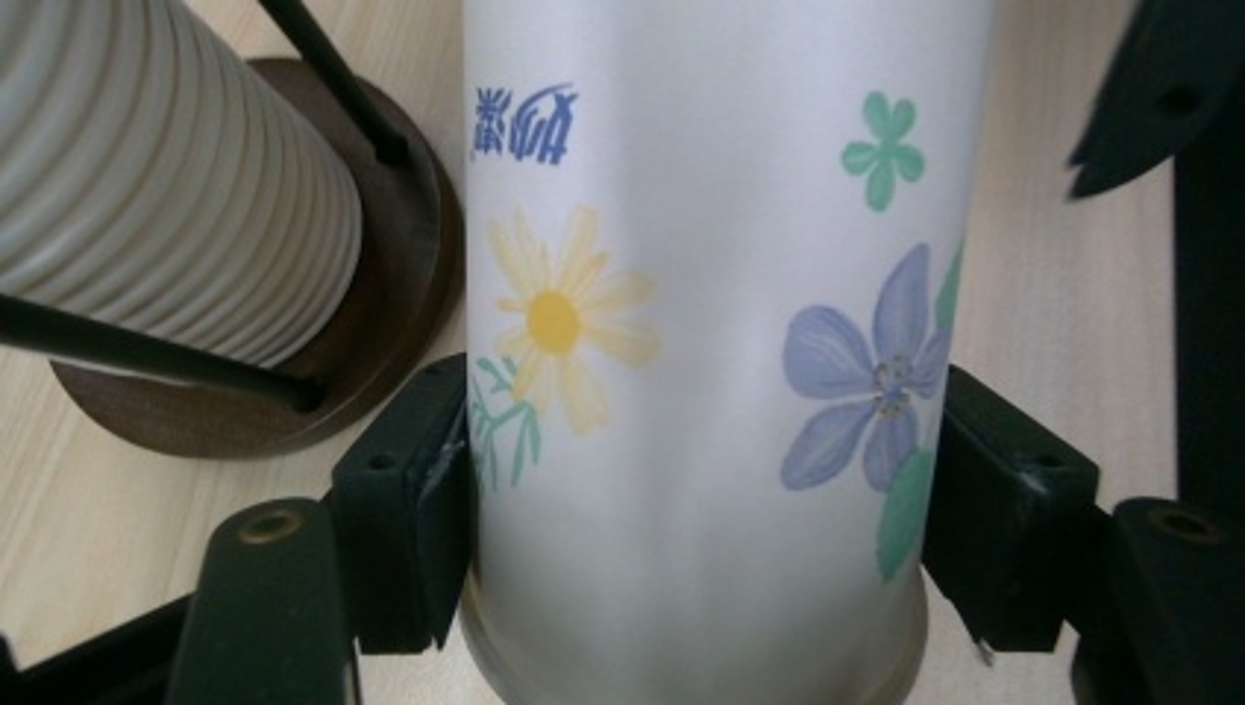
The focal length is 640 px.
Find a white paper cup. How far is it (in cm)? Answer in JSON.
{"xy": [720, 160], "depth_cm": 4.6}
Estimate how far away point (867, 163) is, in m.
0.05
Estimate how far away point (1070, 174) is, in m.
0.16
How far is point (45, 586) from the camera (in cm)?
15.5
